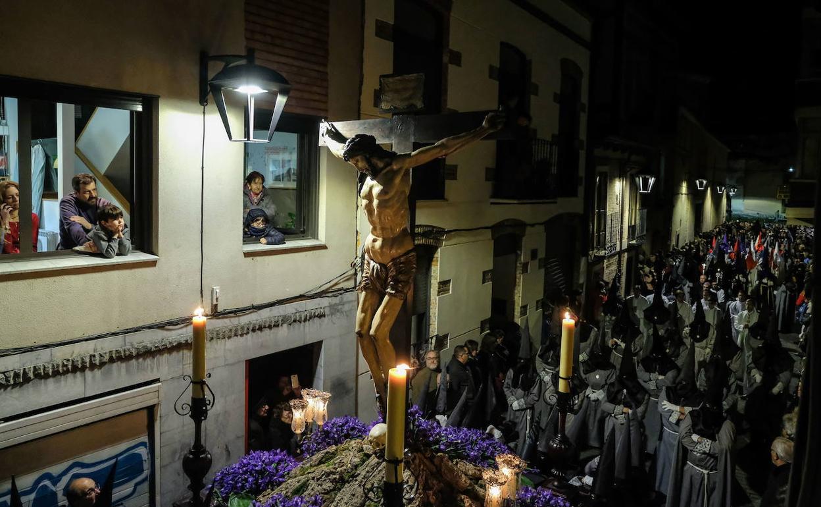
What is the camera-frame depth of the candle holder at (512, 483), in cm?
443.8
